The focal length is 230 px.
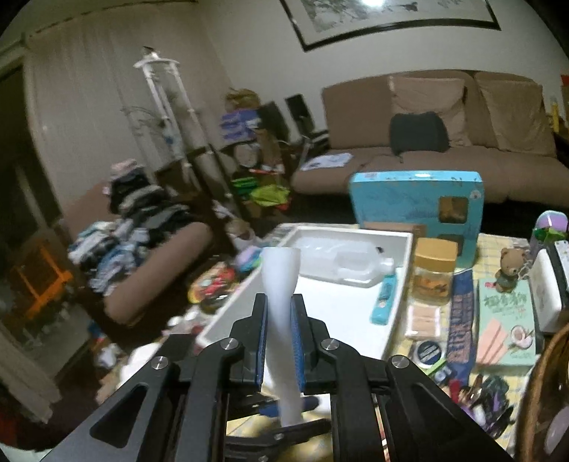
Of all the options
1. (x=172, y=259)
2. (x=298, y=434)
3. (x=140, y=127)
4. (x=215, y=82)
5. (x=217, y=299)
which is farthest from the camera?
(x=215, y=82)

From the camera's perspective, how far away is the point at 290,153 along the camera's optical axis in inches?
53.62

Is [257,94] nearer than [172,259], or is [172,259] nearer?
[172,259]

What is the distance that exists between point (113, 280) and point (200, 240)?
512mm

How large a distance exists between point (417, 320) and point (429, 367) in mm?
100

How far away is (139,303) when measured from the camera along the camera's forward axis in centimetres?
86.2

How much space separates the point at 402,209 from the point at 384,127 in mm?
1182

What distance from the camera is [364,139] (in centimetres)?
147.4

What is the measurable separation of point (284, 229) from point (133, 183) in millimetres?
946

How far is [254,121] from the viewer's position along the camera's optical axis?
1860 millimetres

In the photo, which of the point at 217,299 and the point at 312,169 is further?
the point at 312,169

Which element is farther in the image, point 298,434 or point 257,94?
point 257,94

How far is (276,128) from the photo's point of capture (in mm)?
1919

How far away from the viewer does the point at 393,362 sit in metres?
0.06

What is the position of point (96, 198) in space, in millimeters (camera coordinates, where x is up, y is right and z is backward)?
(233, -1263, -1147)

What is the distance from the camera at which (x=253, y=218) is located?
1879 mm

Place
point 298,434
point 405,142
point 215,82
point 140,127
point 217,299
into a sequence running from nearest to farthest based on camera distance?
point 298,434, point 217,299, point 405,142, point 140,127, point 215,82

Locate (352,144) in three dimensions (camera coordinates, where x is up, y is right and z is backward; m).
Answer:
(0.637, 0.501, -1.549)

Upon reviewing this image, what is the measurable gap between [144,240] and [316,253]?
952 millimetres

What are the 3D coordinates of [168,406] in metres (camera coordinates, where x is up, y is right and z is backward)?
(-0.053, -0.035, -0.048)

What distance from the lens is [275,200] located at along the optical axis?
5.390ft

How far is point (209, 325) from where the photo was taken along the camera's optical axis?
1.325 feet

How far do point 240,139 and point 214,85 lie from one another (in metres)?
0.68
